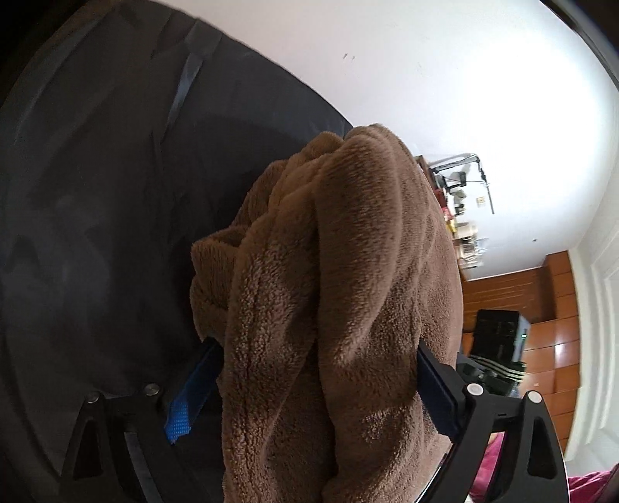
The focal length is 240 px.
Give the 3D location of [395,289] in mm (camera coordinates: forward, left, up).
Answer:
(93, -35, -10)

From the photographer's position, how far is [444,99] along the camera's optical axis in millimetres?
990

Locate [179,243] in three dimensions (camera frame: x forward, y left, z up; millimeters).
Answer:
(133, 82, 14)

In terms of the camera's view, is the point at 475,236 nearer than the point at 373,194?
No

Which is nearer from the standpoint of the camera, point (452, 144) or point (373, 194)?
point (373, 194)

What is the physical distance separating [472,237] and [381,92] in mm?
1797

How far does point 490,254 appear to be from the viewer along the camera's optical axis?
2.469m

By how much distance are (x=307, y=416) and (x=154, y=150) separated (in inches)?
6.84

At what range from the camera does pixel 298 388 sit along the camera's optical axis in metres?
0.086

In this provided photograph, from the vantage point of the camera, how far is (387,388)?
8.2 centimetres

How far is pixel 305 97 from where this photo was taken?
0.836ft

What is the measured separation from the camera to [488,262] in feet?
8.807

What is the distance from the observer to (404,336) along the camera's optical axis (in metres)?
0.089

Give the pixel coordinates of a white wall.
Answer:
(445, 70)

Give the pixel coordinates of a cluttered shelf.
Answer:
(457, 212)

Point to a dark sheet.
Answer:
(97, 194)

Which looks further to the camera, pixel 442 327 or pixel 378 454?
pixel 442 327

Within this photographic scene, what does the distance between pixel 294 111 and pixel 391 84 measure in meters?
1.252

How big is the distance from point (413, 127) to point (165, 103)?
1.593 m

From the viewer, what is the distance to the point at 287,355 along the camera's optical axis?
82mm
